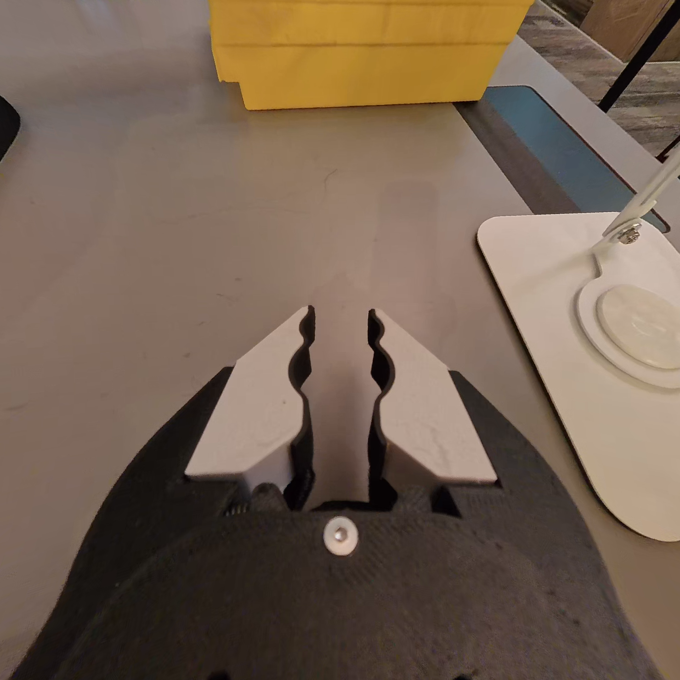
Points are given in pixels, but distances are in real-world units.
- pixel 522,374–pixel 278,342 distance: 0.159 m
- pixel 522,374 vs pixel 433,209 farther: pixel 433,209
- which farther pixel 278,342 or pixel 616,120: pixel 616,120
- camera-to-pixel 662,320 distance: 0.193 m
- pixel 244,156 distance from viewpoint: 0.260 m
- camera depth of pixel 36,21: 0.348 m
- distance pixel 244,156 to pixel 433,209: 0.177 m
